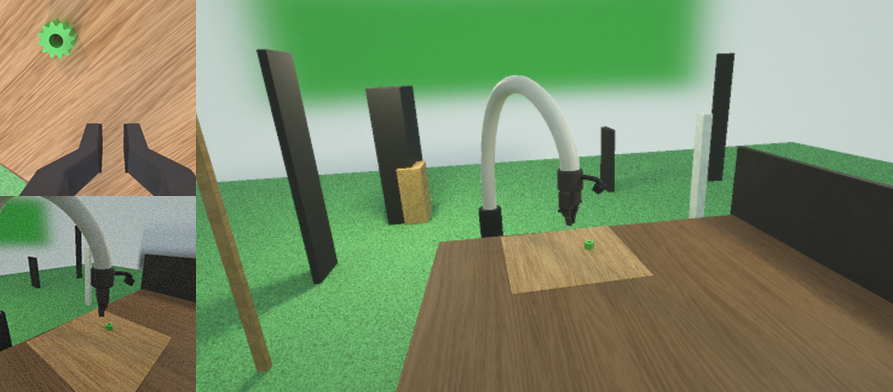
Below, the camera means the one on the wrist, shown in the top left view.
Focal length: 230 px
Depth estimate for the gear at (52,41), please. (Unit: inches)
Around 7.3 inches.
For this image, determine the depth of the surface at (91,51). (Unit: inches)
Around 7.9 inches.
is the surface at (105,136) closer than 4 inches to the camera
No.
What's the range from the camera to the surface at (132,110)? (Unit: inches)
Around 8.9 inches.
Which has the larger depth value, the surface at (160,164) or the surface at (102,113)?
The surface at (102,113).
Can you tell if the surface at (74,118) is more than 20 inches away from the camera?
No.
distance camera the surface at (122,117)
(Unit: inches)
Around 9.1 inches.
